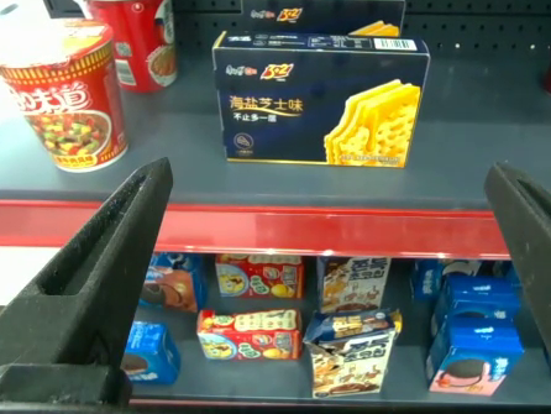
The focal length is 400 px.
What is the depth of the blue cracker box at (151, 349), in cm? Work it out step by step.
Real span: about 8.7 cm
Endpoints: (148, 382), (155, 324)
Span in pixels = sqrt((155 - 148)^2 + (382 - 324)^2) = 58 px
Depth = focal length * real span / span in pixels = 400 * 8.7 / 58 = 60.0 cm
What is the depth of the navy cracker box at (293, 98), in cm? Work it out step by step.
Real span: about 15.2 cm
Endpoints: (218, 95), (419, 104)
Span in pixels = sqrt((419 - 218)^2 + (104 - 95)^2) = 201 px
Depth = focal length * real span / span in pixels = 400 * 15.2 / 201 = 30.2 cm
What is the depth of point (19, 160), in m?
0.350
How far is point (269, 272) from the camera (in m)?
0.670
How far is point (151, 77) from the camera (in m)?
0.430
